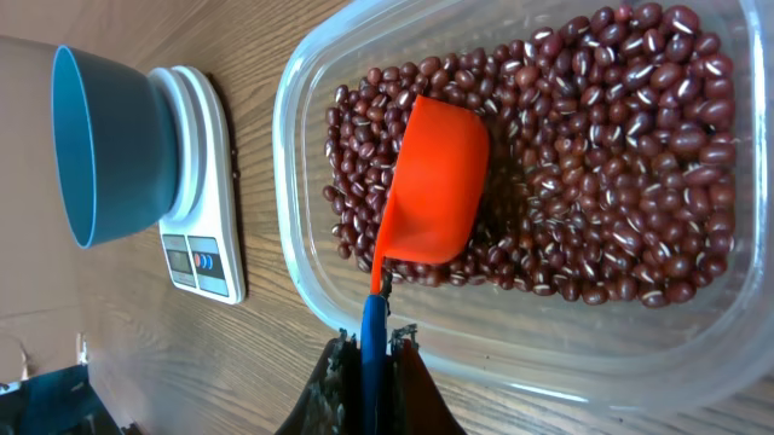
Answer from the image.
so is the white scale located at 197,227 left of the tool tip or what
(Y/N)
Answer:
Y
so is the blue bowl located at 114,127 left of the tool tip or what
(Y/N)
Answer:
Y
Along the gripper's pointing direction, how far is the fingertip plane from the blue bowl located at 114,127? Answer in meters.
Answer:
approximately 0.209 m
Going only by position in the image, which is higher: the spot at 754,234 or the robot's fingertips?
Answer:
the spot at 754,234
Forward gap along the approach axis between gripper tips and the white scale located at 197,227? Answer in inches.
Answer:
approximately 9.8 in
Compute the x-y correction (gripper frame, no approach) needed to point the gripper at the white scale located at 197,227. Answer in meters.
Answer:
left: 0.173 m / down: 0.089 m
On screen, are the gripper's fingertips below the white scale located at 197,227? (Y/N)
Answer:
Y
